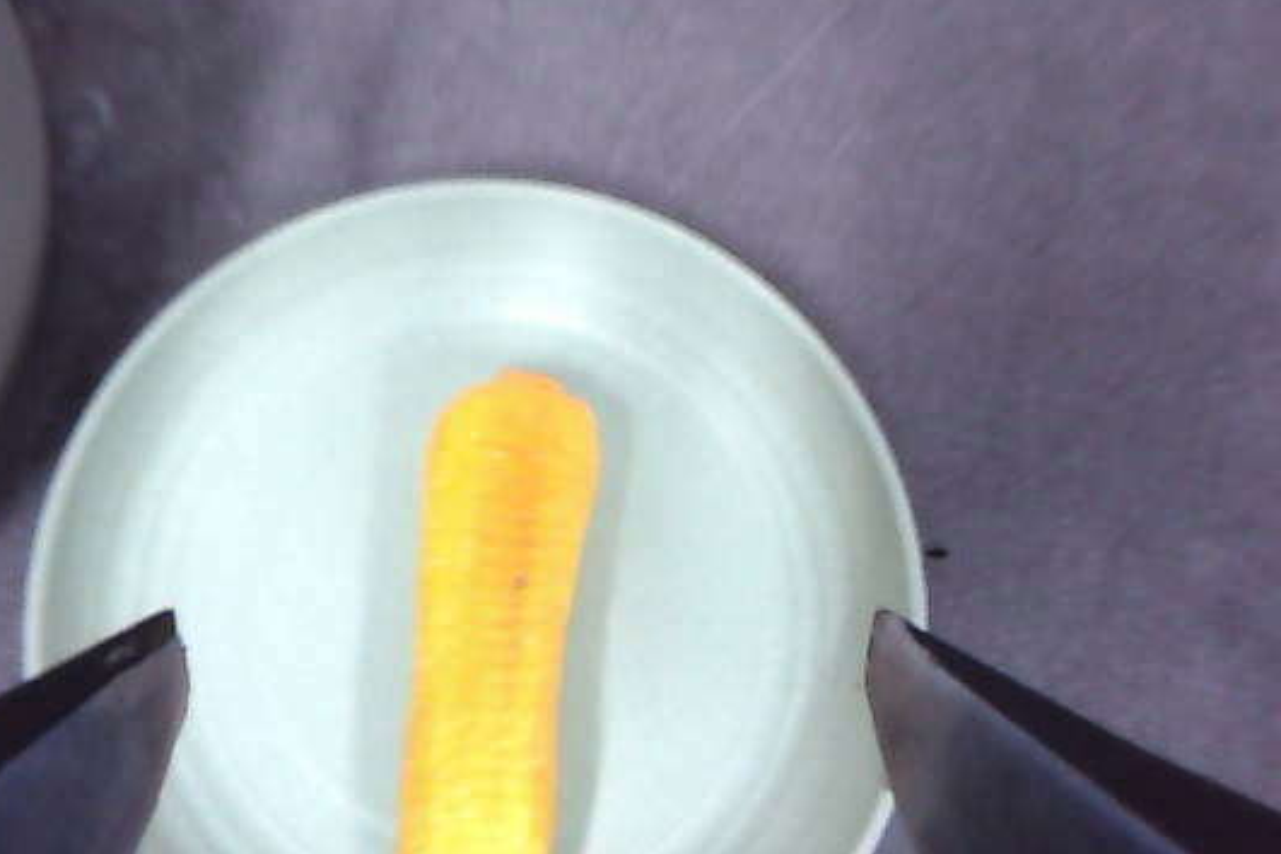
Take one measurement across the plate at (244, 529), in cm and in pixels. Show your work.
Real span ~ 19.9 cm
Edges: (27, 594), (925, 594)
Apparent span = 925 - 27 = 898 px
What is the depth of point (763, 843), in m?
0.245
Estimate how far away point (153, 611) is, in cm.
26.1
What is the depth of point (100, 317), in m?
0.286
